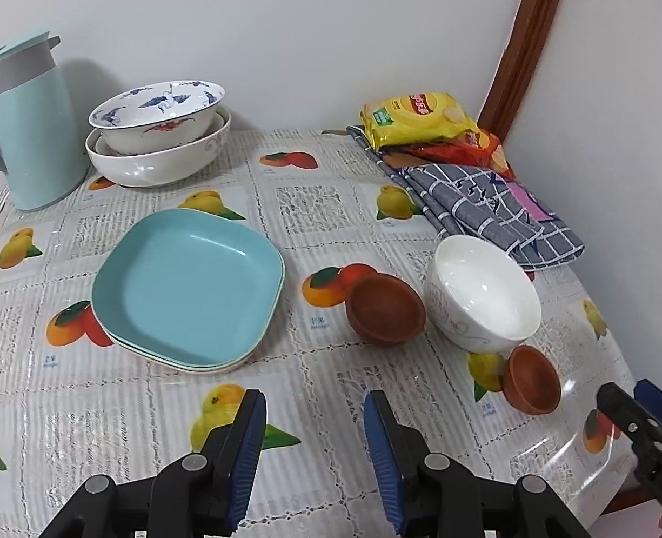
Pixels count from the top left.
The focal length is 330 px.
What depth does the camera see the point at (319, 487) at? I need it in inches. 7.5in
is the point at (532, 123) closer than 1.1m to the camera Yep
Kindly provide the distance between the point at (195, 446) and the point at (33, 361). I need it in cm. 17.4cm
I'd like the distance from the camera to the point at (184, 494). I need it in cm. 5.7cm
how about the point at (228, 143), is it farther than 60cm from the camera Nope
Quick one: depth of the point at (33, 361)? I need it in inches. 7.6in
